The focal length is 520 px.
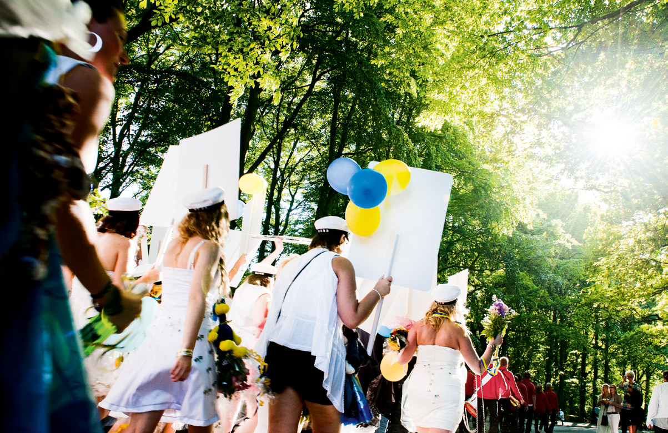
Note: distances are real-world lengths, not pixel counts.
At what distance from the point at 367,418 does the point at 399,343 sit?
2270 millimetres

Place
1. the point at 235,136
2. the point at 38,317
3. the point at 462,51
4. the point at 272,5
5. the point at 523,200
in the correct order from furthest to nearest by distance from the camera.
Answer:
1. the point at 523,200
2. the point at 462,51
3. the point at 272,5
4. the point at 235,136
5. the point at 38,317

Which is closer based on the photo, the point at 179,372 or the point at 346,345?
the point at 179,372

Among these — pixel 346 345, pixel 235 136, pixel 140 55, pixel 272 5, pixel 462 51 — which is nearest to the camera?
pixel 346 345

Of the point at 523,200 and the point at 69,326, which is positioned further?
the point at 523,200

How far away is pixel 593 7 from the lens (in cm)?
980

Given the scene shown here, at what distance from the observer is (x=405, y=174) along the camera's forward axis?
4910mm

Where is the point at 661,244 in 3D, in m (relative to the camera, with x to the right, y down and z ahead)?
(8.93, 0.77, 14.12)

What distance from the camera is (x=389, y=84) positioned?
14.8 metres

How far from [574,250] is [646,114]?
20.3 meters

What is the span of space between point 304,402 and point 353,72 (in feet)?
40.4

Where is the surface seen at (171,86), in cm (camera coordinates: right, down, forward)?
(-484, -386, 1538)

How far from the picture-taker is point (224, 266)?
352 centimetres

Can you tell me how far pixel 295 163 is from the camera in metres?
23.4

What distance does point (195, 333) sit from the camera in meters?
2.99

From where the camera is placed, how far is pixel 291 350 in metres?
3.30

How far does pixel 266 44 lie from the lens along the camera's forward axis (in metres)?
8.64

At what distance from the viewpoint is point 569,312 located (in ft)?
88.7

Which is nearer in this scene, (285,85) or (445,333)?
(445,333)

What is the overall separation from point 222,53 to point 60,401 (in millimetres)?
8550

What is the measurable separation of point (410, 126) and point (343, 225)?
13971 millimetres

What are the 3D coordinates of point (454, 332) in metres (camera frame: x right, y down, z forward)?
(1.27, 1.22, 5.45)

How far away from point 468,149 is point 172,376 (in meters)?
18.7
